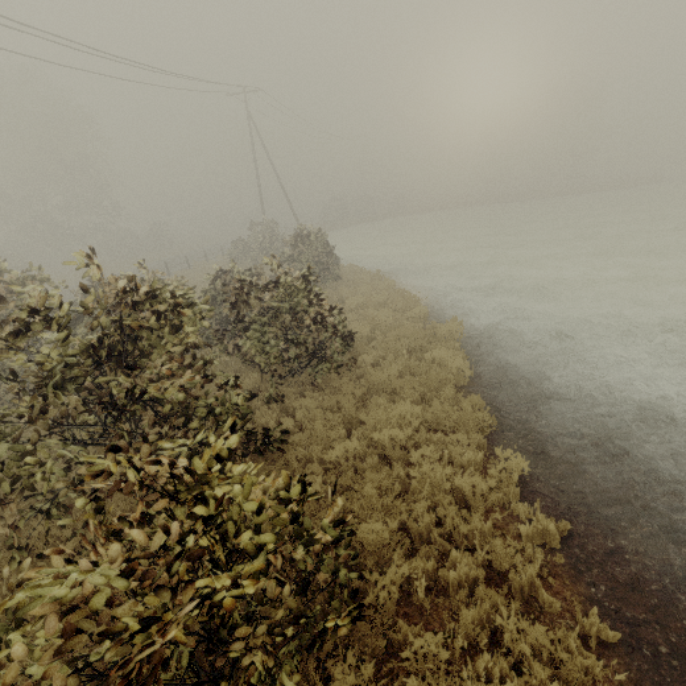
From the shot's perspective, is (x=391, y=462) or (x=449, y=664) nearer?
(x=449, y=664)

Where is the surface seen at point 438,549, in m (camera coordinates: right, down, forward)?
(1.20, 2.55, 5.19)

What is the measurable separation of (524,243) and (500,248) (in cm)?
210

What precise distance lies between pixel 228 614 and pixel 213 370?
14.4ft

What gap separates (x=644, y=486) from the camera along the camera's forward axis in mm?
5603

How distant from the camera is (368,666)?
3587 millimetres

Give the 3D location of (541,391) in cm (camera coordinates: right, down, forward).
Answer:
(406, 98, 839)

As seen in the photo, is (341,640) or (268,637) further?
(341,640)

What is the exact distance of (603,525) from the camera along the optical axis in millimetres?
5100

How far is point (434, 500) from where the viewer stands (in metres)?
5.67

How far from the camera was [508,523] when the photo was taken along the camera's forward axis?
5.37 m

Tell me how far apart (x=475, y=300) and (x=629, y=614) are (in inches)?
475

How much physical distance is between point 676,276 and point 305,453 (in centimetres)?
1580

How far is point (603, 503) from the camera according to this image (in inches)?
214

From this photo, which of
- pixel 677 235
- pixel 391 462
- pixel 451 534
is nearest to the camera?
pixel 451 534

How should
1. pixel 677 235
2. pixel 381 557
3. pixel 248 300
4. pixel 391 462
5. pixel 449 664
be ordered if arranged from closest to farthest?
1. pixel 449 664
2. pixel 381 557
3. pixel 391 462
4. pixel 248 300
5. pixel 677 235

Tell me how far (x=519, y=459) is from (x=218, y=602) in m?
4.35

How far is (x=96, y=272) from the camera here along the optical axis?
524 centimetres

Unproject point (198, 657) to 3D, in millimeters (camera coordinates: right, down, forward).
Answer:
(-1435, 3158, 4361)

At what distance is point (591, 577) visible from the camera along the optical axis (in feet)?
14.8

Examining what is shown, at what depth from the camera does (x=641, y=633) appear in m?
3.88

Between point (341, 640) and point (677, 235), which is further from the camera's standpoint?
point (677, 235)
